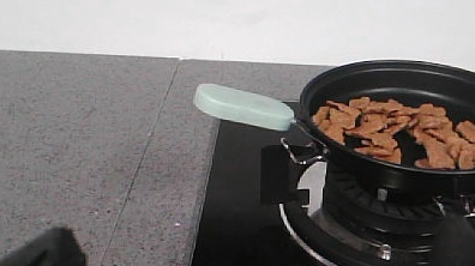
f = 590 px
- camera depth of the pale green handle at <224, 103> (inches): 13.7
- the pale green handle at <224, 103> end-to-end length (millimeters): 63
